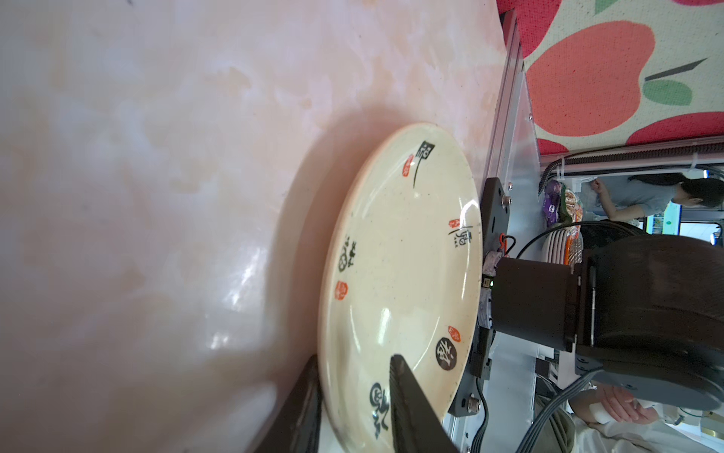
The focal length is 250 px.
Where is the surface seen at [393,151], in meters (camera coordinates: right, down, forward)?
(0.015, -0.028, 0.106)

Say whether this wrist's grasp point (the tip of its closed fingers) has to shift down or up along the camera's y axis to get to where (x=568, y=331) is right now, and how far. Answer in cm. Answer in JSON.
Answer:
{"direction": "down", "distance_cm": 2.0}

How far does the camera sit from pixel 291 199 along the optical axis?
8.6cm

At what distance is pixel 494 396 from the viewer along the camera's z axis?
0.301m

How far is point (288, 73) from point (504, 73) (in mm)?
295

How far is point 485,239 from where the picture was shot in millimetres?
223

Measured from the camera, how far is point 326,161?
0.096 m

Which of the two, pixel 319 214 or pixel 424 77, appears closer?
pixel 319 214

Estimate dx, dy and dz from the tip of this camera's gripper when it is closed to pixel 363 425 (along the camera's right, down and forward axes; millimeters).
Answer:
(4, 26, 8)

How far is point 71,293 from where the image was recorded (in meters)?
0.050

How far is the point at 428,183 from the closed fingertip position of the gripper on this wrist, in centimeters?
9.8

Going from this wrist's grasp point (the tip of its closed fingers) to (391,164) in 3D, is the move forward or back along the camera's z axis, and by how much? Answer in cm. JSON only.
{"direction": "forward", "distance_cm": 1.9}

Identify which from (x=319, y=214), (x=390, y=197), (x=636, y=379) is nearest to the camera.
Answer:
(x=319, y=214)

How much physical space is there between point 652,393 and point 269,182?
0.234 meters

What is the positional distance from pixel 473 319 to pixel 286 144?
0.167m

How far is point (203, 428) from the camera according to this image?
6.9 centimetres

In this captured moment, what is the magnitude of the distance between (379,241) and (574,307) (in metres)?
0.156

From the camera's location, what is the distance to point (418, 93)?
0.479 ft

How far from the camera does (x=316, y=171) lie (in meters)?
0.093

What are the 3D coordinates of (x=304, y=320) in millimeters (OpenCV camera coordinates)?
(-19, 33, 92)

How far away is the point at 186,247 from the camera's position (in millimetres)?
65

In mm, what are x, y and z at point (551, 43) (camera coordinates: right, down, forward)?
(253, -215, 327)

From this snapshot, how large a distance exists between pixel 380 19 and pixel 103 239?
0.424 ft

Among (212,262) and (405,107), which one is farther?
(405,107)

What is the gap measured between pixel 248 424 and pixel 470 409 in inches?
7.87

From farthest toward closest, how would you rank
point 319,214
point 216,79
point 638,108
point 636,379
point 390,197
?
point 638,108 → point 636,379 → point 390,197 → point 319,214 → point 216,79

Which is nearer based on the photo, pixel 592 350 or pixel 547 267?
pixel 592 350
